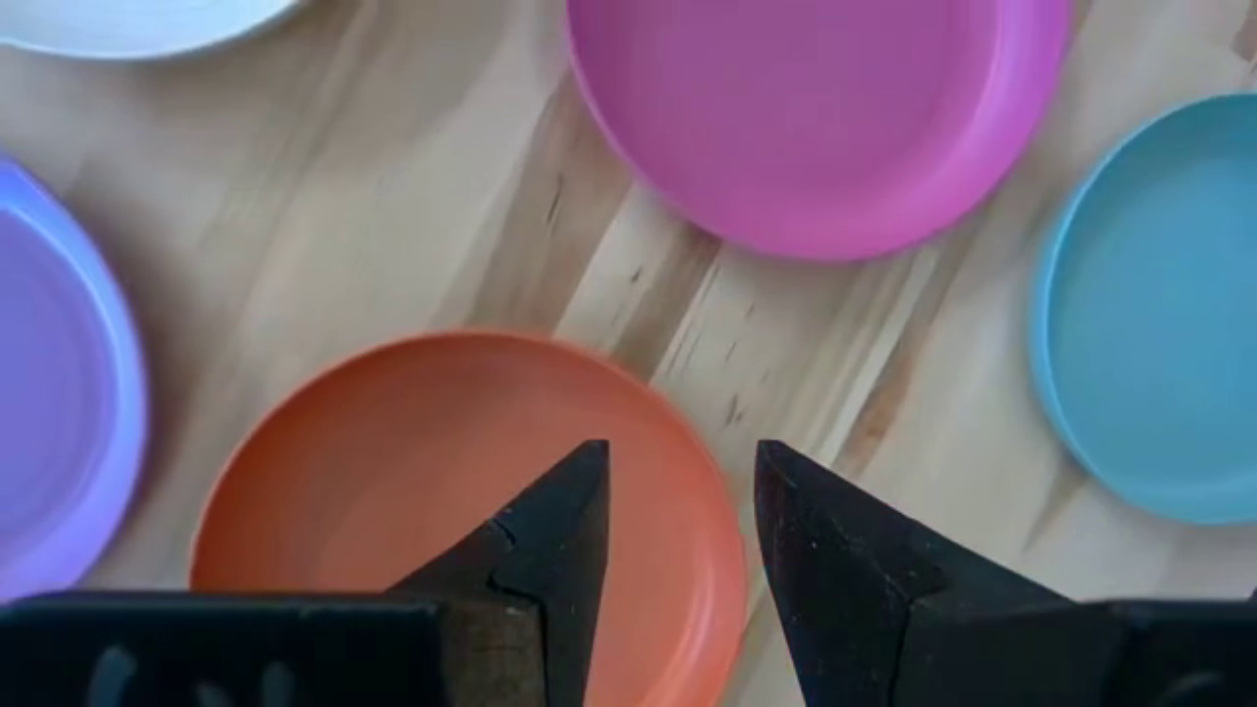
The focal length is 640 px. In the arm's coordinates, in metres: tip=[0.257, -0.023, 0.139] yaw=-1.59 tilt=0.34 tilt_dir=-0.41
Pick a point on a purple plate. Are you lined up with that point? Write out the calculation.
Purple plate: at (71, 364)
Going straight down, the gripper lands at: (615, 396)
Gap right in the picture ≈ -0.197 m
Gap up in the picture ≈ 0.014 m
Picture right, in the arm's axes = (cos(yaw), sin(yaw)) = (cos(-1.59), sin(-1.59)) = (-0.019, -1.000)
Picture up, in the arm's axes = (-sin(yaw), cos(yaw)) = (1.000, -0.019)
Move = gap right × picture right + gap up × picture up = -0.197 × (-0.019, -1.000) + 0.014 × (1.000, -0.019) = (0.018, 0.197) m
Target = tip + move = (0.257, -0.023) + (0.018, 0.197) = (0.275, 0.174) m
Distance to move = √(0.018² + 0.197²) = 0.198 m
Lined up (within 0.02 m)? 0.198 ≥ 0.02, so no
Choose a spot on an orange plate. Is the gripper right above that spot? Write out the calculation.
Orange plate: at (407, 442)
Going straight down, the gripper lands at: (615, 396)
Gap right in the picture ≈ -0.079 m
Gap up in the picture ≈ -0.018 m
Picture right, in the arm's axes = (cos(yaw), sin(yaw)) = (cos(-1.59), sin(-1.59)) = (-0.019, -1.000)
Picture up, in the arm's axes = (-sin(yaw), cos(yaw)) = (1.000, -0.019)
Move = gap right × picture right + gap up × picture up = -0.079 × (-0.019, -1.000) + (-0.018) × (1.000, -0.019) = (-0.016, 0.079) m
Target = tip + move = (0.257, -0.023) + (-0.016, 0.079) = (0.241, 0.056) m
Distance to move = √((-0.016)² + 0.079²) = 0.081 m
Lined up (within 0.02 m)? 0.081 ≥ 0.02, so no
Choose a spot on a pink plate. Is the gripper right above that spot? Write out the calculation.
Pink plate: at (821, 118)
Going straight down, the gripper lands at: (615, 396)
Gap right in the picture ≈ 0.088 m
Gap up in the picture ≈ 0.112 m
Picture right, in the arm's axes = (cos(yaw), sin(yaw)) = (cos(-1.59), sin(-1.59)) = (-0.019, -1.000)
Picture up, in the arm's axes = (-sin(yaw), cos(yaw)) = (1.000, -0.019)
Move = gap right × picture right + gap up × picture up = 0.088 × (-0.019, -1.000) + 0.112 × (1.000, -0.019) = (0.110, -0.090) m
Target = tip + move = (0.257, -0.023) + (0.110, -0.090) = (0.367, -0.113) m
Distance to move = √(0.110² + (-0.090)²) = 0.142 m
Lined up (within 0.02 m)? 0.142 ≥ 0.02, so no
